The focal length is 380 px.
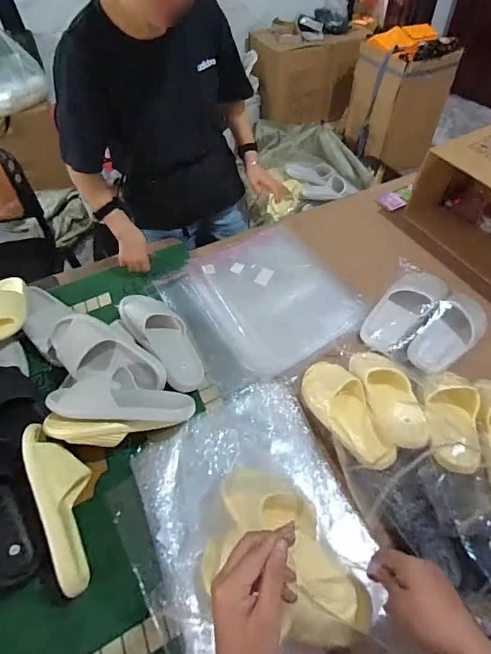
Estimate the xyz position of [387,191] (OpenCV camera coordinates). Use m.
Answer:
(0.443, -0.428, 1.099)

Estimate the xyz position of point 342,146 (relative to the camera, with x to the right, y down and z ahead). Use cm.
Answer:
(36.9, -68.9, 131.7)

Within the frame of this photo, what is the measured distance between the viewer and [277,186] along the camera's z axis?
40.71 inches

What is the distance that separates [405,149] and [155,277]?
1.627 metres

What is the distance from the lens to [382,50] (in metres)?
1.570

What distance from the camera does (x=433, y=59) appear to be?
155.2 centimetres

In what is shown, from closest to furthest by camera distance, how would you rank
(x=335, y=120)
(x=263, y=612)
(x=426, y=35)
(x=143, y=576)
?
(x=263, y=612) < (x=143, y=576) < (x=426, y=35) < (x=335, y=120)

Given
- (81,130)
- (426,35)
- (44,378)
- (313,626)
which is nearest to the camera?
(313,626)

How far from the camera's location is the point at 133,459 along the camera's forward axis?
0.749 m

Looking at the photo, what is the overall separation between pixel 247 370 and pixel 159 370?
179 mm

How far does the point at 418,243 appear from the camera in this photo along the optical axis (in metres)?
1.032

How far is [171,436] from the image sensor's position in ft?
2.521

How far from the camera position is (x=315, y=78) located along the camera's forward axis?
6.187ft

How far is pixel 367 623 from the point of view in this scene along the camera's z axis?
1.651 feet

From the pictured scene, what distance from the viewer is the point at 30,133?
1.775m

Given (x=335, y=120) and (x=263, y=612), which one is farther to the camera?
(x=335, y=120)

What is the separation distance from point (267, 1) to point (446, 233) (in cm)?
177.4

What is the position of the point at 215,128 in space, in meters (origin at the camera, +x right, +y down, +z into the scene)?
(-0.081, -0.540, 0.953)

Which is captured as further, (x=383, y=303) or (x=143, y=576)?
(x=383, y=303)

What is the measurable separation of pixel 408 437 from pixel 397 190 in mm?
764

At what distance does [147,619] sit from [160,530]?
4.16 inches

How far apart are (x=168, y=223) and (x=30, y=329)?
0.429 meters

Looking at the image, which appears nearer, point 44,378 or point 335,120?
point 44,378
